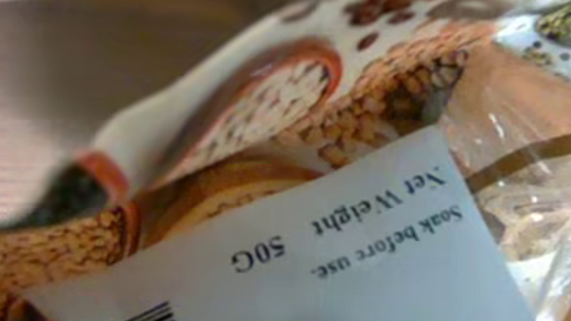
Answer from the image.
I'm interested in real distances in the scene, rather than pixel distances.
Prompt: Let me check the distance from the spot at pixel <39, 42> to the spot at pixel <10, 186>. Round it.
Response: ~2 inches

Prompt: Find the distance between the spot at pixel <120, 86> and the camera. Round it.
Response: ~5 inches

Prompt: Guess how far the spot at pixel <10, 186> is from the lens. Round it.
Response: ~5 inches

Prompt: how far away is the spot at pixel <120, 86> from the spot at pixel <37, 79>
Round it.
Response: ~1 inch

Prompt: Camera-to-spot at pixel <24, 39> range? Round it.
Response: ~5 inches

